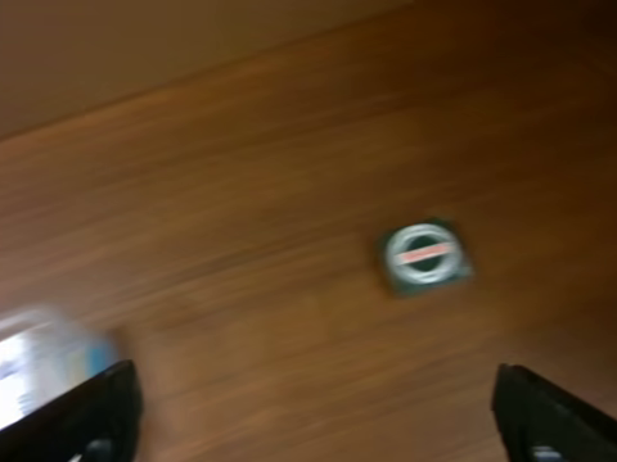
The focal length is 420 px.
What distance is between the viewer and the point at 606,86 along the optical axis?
462mm

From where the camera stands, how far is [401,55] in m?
0.49

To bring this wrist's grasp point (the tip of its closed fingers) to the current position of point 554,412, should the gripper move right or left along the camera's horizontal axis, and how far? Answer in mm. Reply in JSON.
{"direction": "right", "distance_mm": 39}

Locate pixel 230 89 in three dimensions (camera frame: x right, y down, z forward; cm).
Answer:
(-9.0, -16.6, 49.1)

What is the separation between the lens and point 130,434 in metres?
0.09

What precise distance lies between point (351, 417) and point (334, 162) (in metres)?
0.25

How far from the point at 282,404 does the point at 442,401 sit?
5.63 inches

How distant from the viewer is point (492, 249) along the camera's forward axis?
407 mm

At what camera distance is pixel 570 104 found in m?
0.46

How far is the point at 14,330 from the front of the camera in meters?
0.41

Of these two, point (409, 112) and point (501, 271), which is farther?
point (409, 112)

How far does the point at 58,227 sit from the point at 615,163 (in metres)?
0.59

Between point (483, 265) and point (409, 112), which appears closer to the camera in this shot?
point (483, 265)

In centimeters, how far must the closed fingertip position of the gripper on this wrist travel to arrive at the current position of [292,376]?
30.3

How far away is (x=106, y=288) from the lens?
42.0 centimetres

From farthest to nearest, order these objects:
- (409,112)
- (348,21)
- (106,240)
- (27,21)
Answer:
(348,21) > (409,112) > (106,240) > (27,21)

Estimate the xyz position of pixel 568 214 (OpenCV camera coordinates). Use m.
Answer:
(0.268, -0.017, 0.414)

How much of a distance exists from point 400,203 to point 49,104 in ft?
1.30

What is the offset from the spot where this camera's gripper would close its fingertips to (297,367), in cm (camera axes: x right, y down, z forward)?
(-1.4, 9.1, 28.8)

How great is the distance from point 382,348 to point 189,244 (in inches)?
8.52

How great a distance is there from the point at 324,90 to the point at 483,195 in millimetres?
215

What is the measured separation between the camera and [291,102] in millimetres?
480

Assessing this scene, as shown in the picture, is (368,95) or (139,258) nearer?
(139,258)

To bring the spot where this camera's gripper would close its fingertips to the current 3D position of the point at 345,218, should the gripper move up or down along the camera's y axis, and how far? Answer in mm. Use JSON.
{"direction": "up", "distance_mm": 47}

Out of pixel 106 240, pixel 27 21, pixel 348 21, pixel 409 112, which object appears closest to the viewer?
pixel 27 21

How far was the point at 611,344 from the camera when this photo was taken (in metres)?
0.37

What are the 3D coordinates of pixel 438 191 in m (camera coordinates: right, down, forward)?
(0.137, -0.041, 0.432)
